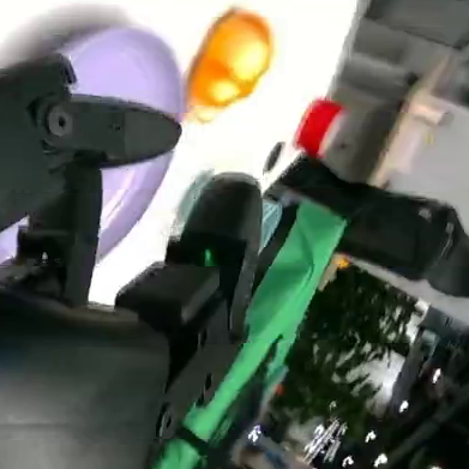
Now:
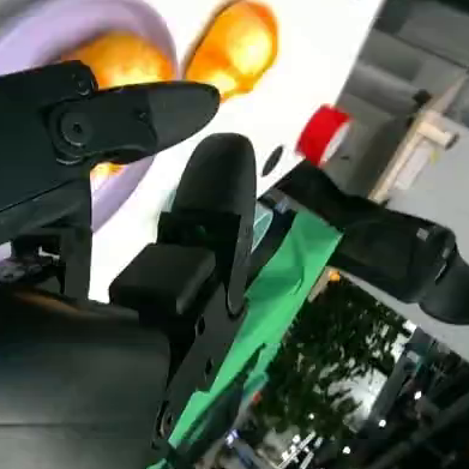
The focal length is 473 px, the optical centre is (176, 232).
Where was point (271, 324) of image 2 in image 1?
[284, 317]
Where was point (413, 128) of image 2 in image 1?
[404, 110]
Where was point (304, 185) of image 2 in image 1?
[305, 177]
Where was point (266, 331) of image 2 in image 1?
[281, 324]
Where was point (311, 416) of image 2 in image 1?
[332, 405]
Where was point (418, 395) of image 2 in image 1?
[437, 374]
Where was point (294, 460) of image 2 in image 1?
[320, 451]
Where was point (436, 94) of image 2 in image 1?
[423, 74]
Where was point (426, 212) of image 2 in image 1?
[425, 190]
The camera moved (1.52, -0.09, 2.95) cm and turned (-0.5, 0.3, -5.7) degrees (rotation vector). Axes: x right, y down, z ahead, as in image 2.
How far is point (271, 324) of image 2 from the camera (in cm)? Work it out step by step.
In image 1: (284, 317)
Lens distortion: small
Corrected for the turn = (284, 317) rotated by (0.5, -0.3, 5.7) degrees = (272, 323)
Disparity in x = 272 - 271 = 1 px, too small to triangulate
Depth ≈ 114.1 cm
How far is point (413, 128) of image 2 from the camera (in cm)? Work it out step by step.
In image 1: (404, 110)
Lens distortion: small
Corrected for the turn = (404, 110) rotated by (0.5, -0.3, 5.7) degrees = (413, 129)
Disparity in y = 129 - 128 = 1 px, too small to triangulate
Depth ≈ 168.9 cm
